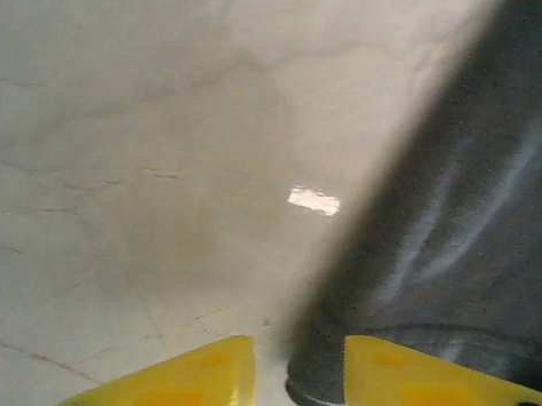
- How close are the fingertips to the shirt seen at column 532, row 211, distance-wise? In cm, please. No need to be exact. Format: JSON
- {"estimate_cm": 8}
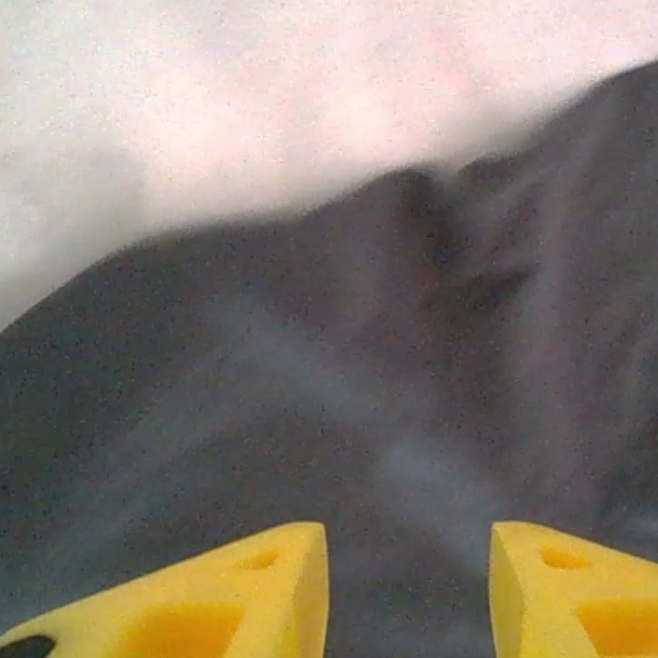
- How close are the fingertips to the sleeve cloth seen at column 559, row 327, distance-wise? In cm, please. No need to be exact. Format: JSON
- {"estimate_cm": 18}
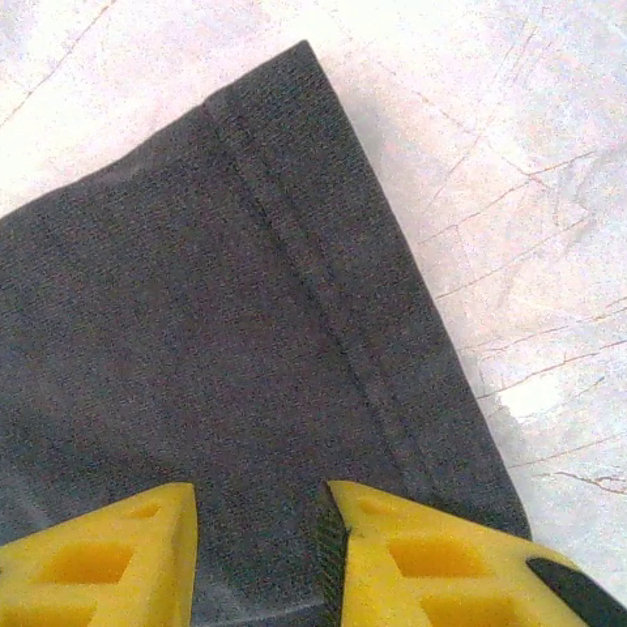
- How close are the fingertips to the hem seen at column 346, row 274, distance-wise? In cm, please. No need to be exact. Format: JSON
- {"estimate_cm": 5}
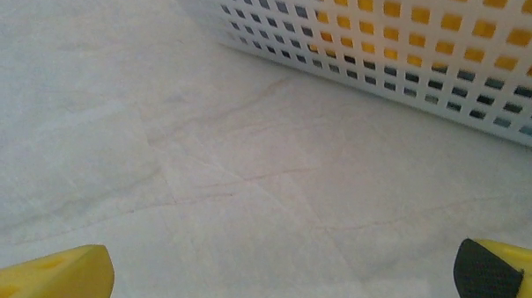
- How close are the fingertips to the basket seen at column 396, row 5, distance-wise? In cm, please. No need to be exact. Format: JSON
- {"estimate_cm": 10}
